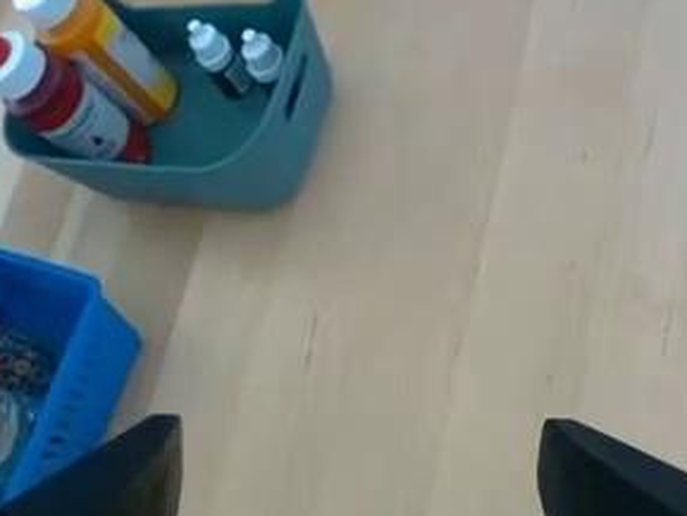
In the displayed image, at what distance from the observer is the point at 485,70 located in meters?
0.36

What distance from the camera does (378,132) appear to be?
0.37m

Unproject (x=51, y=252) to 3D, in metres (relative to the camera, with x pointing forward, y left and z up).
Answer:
(0.417, 0.162, 0.003)

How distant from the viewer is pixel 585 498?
9.2 cm

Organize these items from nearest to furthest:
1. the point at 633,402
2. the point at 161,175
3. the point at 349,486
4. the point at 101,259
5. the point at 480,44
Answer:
the point at 633,402, the point at 349,486, the point at 161,175, the point at 480,44, the point at 101,259

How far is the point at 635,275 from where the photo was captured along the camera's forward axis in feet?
1.00

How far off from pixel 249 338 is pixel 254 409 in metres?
0.03

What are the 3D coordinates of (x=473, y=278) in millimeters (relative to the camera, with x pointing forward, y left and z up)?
(326, -53, -9)

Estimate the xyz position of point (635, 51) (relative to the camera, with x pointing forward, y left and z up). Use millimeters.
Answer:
(341, -122, 86)

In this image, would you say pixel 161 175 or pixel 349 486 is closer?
pixel 349 486

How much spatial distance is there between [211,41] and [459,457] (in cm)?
22.4

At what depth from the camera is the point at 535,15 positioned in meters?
0.36

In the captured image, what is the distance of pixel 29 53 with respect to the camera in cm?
34.0

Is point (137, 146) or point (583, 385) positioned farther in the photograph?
point (137, 146)

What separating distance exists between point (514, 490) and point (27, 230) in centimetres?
30.2

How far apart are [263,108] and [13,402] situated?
188mm

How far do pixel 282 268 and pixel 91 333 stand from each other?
0.301ft

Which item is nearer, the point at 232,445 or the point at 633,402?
the point at 633,402

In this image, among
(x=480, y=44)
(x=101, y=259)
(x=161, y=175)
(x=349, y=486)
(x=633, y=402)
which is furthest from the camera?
(x=101, y=259)

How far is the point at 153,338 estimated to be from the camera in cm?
37.1

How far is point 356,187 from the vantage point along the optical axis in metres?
0.36

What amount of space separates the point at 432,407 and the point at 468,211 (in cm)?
8.6

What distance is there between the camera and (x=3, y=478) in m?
0.31
